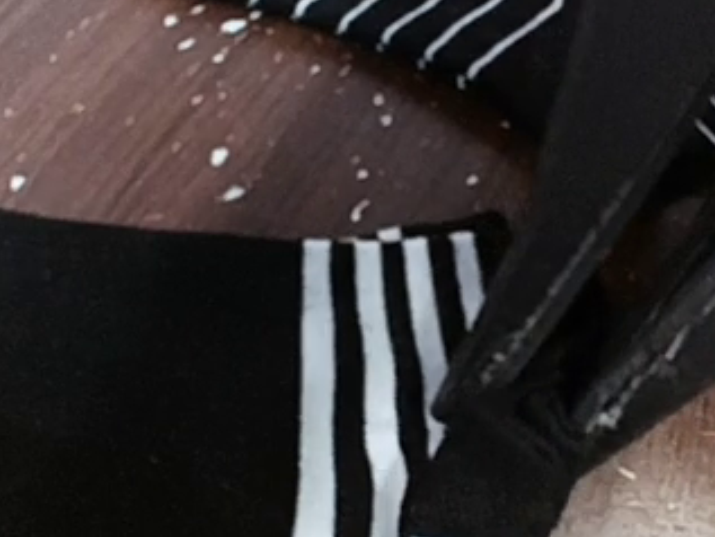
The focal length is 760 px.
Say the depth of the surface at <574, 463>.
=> 9.3 centimeters.
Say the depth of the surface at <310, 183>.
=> 14.4 centimeters.
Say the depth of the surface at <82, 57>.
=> 16.2 centimeters.
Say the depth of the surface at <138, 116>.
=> 15.2 centimeters.
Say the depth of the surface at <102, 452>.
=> 10.9 centimeters.
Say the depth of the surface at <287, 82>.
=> 15.9 centimeters.
